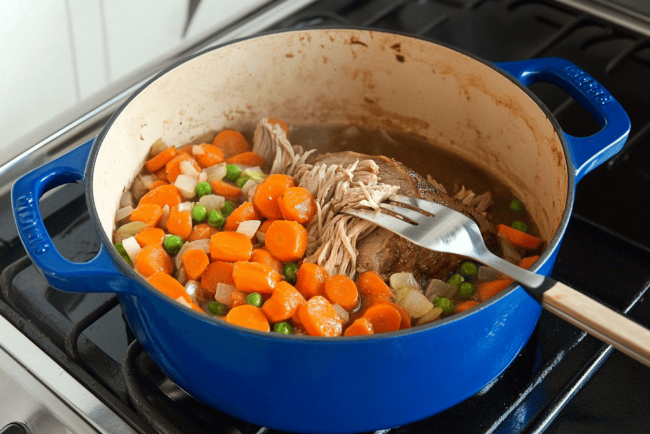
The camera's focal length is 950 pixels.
Prompt: Say the depth of the pot handle near [42, 240]. (in centimeters) Roughly is fine.
Response: That's 49 centimetres.

Prompt: What is the distance between the pot handle near [42, 240] and the browned meat roast near [396, 246], measured point to point in centimeters? Roughly is fine.
Response: Best guess: 21 centimetres.

